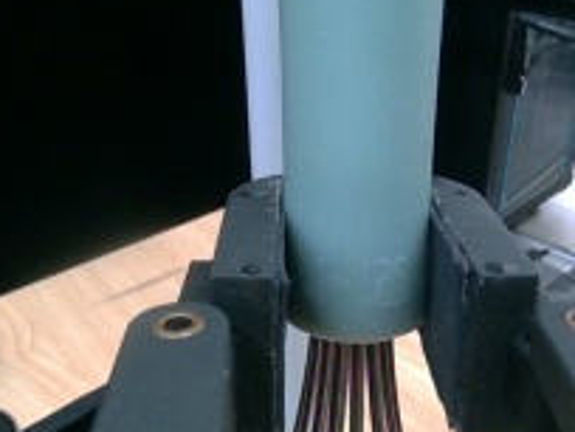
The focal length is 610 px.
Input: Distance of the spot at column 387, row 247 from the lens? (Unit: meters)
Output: It's roughly 0.088 meters from the lens.
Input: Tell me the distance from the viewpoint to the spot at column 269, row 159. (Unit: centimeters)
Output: It's roughly 17.9 centimeters from the lens.
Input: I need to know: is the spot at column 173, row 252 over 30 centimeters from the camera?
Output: yes
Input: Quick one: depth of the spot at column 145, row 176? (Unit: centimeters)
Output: It's roughly 137.9 centimeters from the lens.
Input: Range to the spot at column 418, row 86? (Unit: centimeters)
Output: Roughly 8.3 centimeters.
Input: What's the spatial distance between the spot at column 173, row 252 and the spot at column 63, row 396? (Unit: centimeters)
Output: Looks like 20.2 centimeters.
